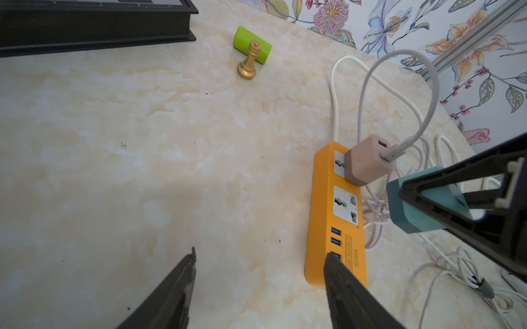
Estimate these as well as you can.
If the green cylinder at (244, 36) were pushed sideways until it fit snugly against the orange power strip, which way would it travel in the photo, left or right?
right
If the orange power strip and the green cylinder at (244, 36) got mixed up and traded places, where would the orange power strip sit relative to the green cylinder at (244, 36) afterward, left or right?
left
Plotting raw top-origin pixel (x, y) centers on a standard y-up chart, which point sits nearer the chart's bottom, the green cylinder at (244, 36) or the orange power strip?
the green cylinder
